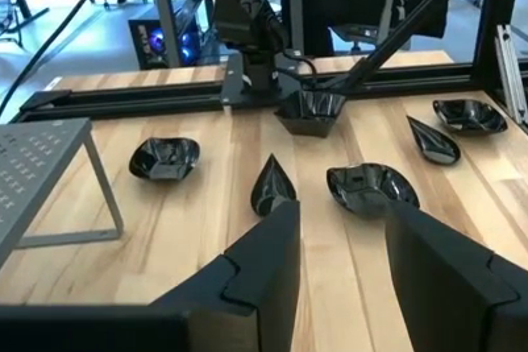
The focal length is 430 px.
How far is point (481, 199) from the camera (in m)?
0.47
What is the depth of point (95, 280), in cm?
40.0
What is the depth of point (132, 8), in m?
3.95
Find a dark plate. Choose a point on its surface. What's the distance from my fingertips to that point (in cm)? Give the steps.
Where the fingertips would meet: at (346, 222), depth ~ 11.0 cm
Dark plate: at (165, 157), depth ~ 53.2 cm
Forward = object depth - fingertip depth = 53.2 - 11.0 = 42.2 cm
Right of the fingertips ~ -18.7 cm
Down from the fingertips ~ -0.7 cm
Straight-line distance = sqrt(forward**2 + right**2 + down**2) = sqrt(42.2**2 + (-18.7)**2 + (-0.7)**2) = 46.2 cm
